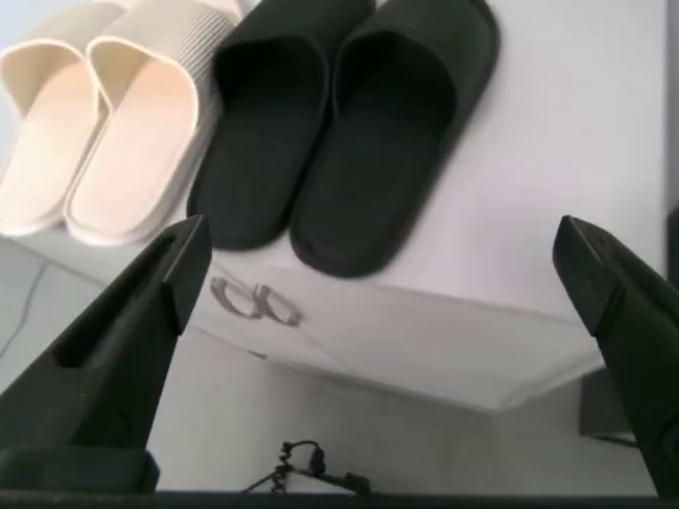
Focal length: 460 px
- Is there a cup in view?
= No, there's no cup.
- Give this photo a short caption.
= Two pairs of slippers side by side
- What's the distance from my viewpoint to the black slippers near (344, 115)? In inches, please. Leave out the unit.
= 13.5
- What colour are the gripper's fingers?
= The gripper's fingers are black.
